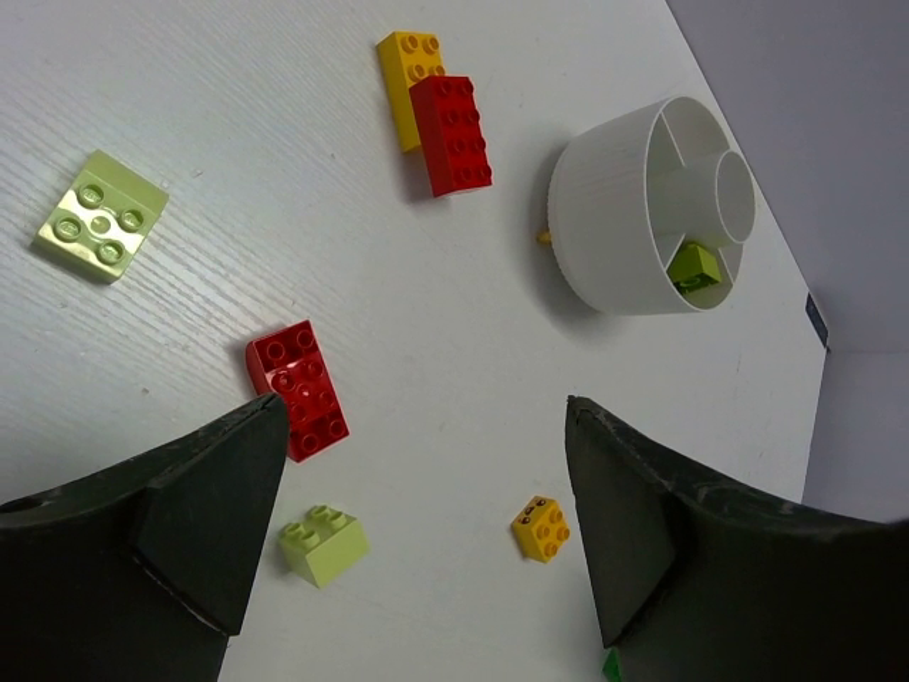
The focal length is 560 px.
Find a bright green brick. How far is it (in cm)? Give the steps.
Location: (108, 209)
Endpoints: (71, 266), (132, 172)
Span in pixels = sqrt((132 - 71)^2 + (266 - 172)^2) = 112 px
Physical span ≈ 4.5 cm
Depth = focal length * physical span / span in pixels = 560 * 4.5 / 112 = 22.5 cm
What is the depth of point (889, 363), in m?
0.851
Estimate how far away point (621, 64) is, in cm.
49.7
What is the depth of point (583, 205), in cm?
37.1
